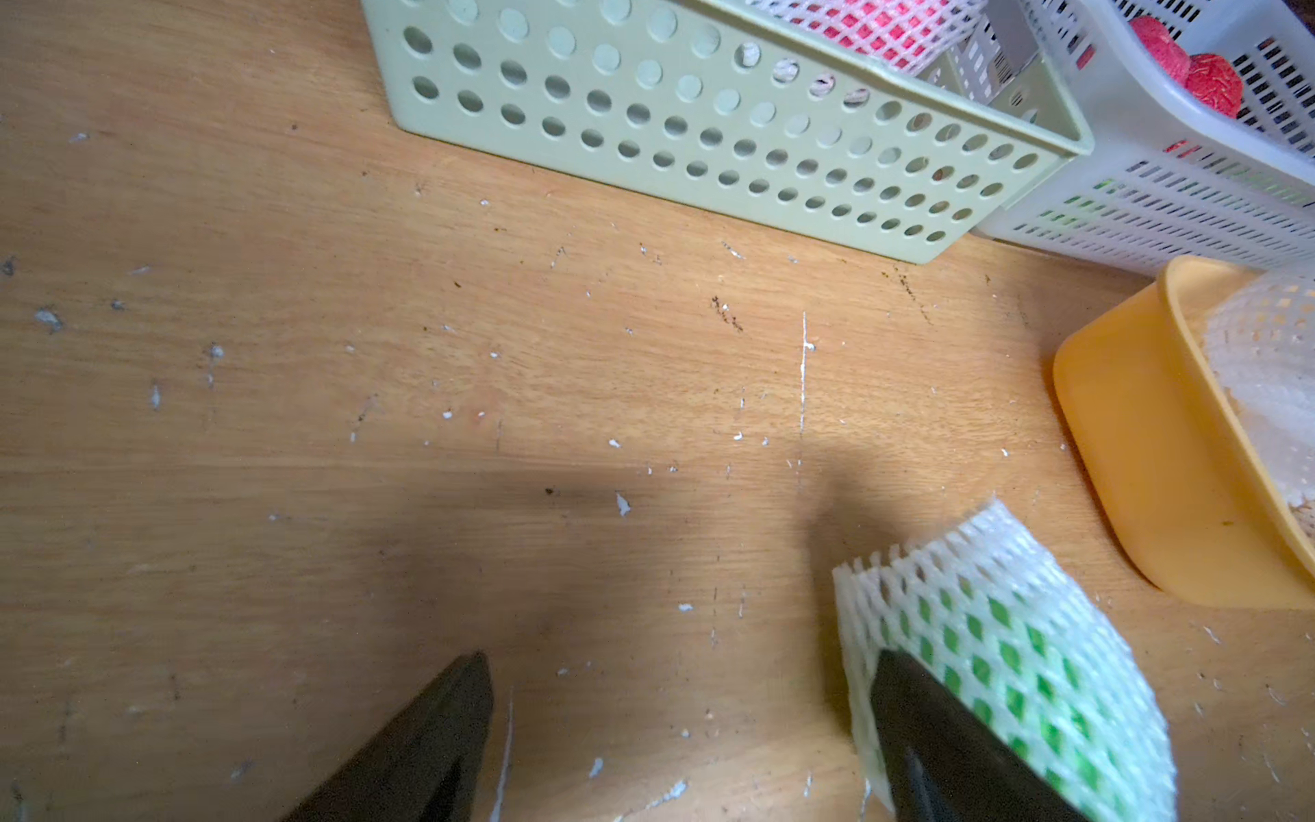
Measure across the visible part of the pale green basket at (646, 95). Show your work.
Actual size ≈ 26.7 cm
Edges: (374, 43), (1049, 175)
Apparent size = √((1049 − 374)² + (175 − 43)²) = 688 px
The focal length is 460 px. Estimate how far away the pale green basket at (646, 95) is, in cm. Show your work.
Depth = focal length × actual size / apparent size = 460 × 26.7 / 688 = 17.9 cm
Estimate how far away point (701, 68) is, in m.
0.156
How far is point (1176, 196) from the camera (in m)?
0.238
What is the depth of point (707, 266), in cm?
21.1
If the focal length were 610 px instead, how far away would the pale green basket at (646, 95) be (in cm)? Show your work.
Depth = focal length × actual size / apparent size = 610 × 26.7 / 688 = 23.7 cm
